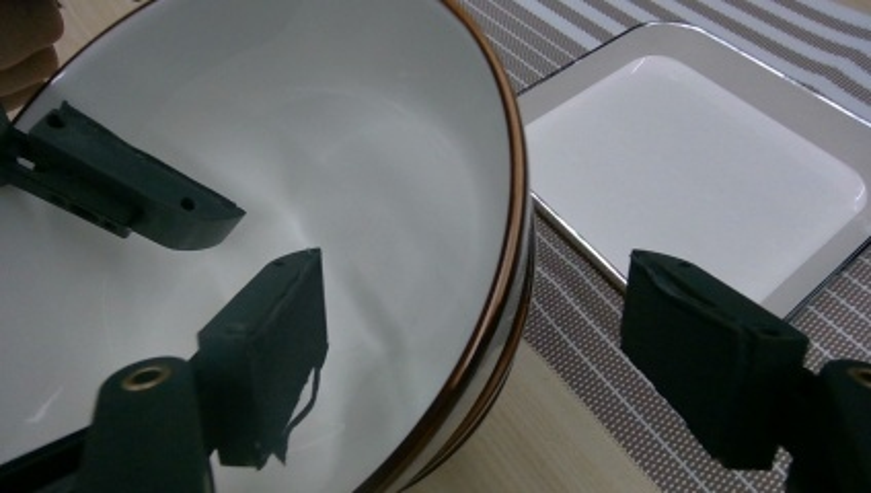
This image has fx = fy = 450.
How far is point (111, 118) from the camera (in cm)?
15.9
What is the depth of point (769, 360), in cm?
6.7
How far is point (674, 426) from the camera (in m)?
0.17
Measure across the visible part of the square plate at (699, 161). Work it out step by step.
Real size ≈ 15.5 cm
Edges: (536, 87), (845, 261)
Size in the image = √((845 − 536)² + (261 − 87)²) = 355 px
